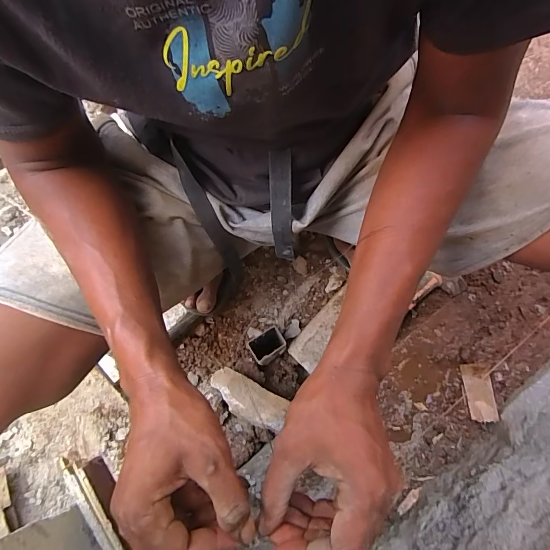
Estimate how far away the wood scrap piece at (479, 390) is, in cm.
64.5
